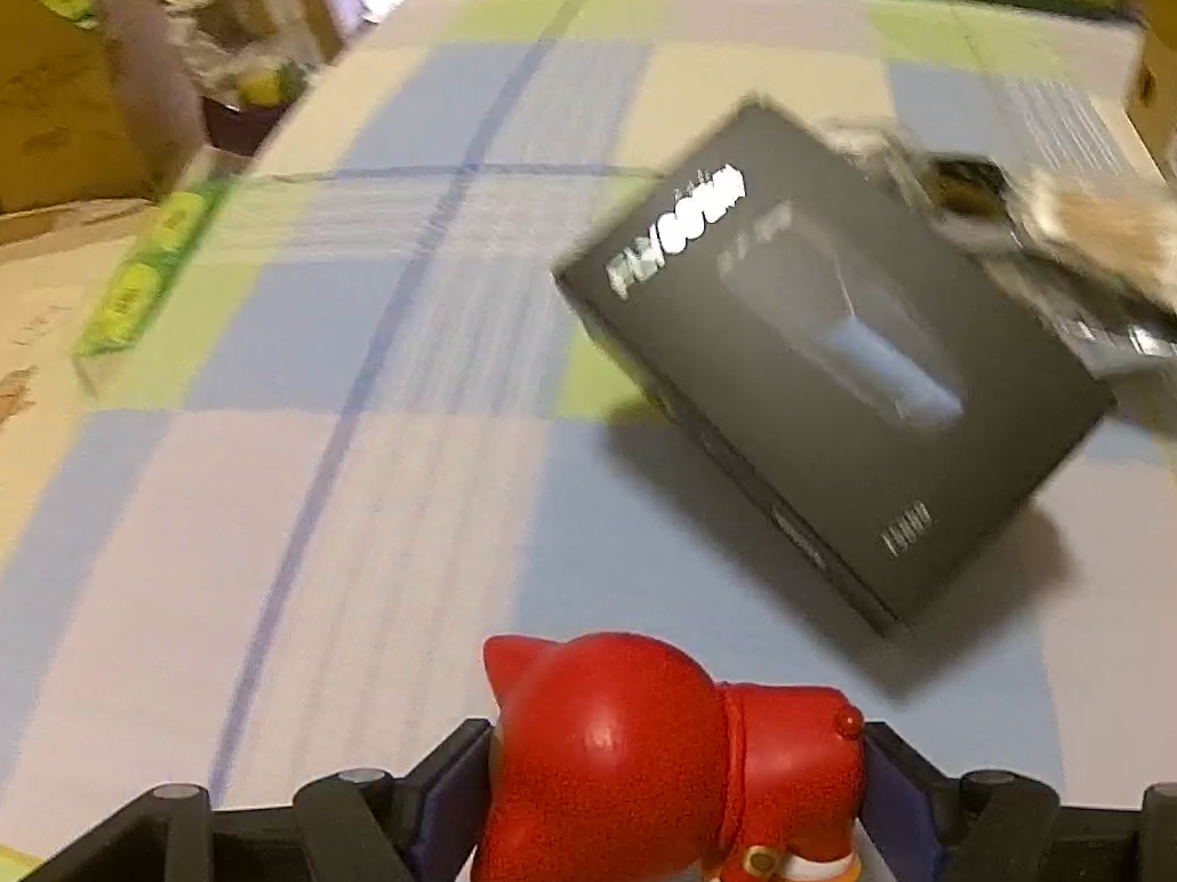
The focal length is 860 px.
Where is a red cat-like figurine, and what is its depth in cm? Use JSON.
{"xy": [634, 770], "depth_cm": 12.5}
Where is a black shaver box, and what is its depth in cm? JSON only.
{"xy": [845, 358], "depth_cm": 20.2}
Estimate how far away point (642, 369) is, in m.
0.212
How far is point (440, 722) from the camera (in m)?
0.212
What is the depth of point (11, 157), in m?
0.828
